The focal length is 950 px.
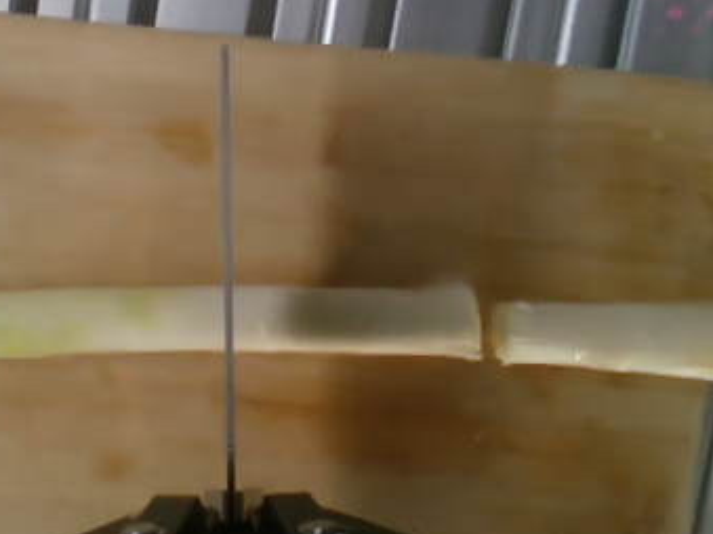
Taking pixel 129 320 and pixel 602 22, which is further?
pixel 602 22

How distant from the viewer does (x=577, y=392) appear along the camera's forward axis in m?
0.325

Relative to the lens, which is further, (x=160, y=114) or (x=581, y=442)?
(x=581, y=442)

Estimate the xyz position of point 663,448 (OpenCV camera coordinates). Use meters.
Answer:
(0.101, 0.060, 0.330)

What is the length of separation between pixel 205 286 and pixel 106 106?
0.219ft

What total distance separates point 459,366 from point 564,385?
35mm

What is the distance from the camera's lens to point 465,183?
12.38 inches

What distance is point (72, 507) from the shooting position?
313 millimetres

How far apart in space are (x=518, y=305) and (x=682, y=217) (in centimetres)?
6.1

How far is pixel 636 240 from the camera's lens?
1.058ft

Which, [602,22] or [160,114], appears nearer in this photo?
[160,114]

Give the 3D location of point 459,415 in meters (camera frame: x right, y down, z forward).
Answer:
(0.034, 0.049, 0.321)

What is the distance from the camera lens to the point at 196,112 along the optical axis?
11.88 inches

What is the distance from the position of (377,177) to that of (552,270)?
0.212ft

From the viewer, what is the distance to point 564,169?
318 mm

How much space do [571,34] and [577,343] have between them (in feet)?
0.339

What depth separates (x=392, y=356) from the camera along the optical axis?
31.7cm

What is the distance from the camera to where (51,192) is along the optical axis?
299 mm

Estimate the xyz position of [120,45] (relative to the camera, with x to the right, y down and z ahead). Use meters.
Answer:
(-0.075, -0.071, 0.297)

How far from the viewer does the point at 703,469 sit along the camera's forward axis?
34.9 cm

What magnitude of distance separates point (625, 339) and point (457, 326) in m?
0.054
